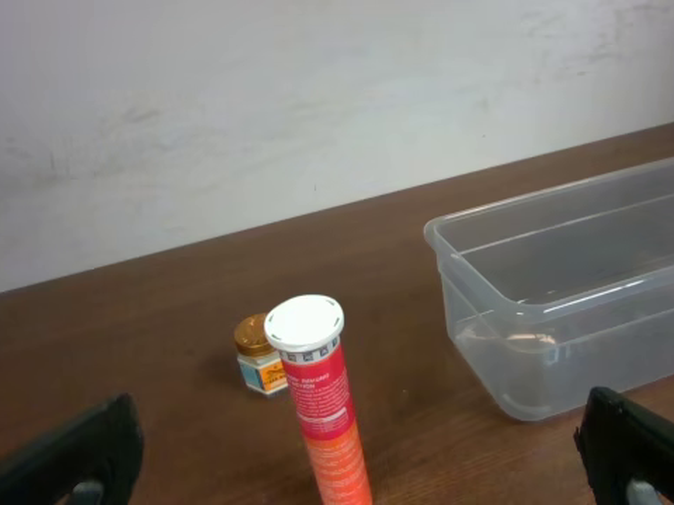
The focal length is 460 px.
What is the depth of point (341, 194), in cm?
64.9
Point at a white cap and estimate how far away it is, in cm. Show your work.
Position in the image: (305, 320)
Edges: (265, 333), (343, 313)
Size in the image = sqrt((343 - 265)^2 + (333 - 313)^2) = 81 px
True size: about 3.2 cm
Depth = focal length * true size / size in the image = 460 * 3.2 / 81 = 18.2 cm
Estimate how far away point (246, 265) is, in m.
0.536
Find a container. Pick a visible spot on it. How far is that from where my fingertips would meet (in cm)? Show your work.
Where the fingertips would meet: pixel (360, 414), depth: about 9.5 cm
Container: pixel (583, 321), depth: about 24.1 cm
Ahead = object depth - fingertip depth = 24.1 - 9.5 = 14.6 cm
Right of the fingertips: about 11.7 cm
Down from the fingertips: about 0.3 cm
Straight-line distance = sqrt(ahead^2 + right^2 + down^2) = sqrt(14.6^2 + 11.7^2 + 0.3^2) = 18.7 cm
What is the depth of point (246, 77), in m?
0.548
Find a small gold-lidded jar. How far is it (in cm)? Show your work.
Position in the image: (259, 357)
Edges: (245, 319), (270, 393)
Size in the image = sqrt((270 - 245)^2 + (393 - 319)^2) = 78 px
True size: about 5.8 cm
Depth = focal length * true size / size in the image = 460 * 5.8 / 78 = 34.2 cm
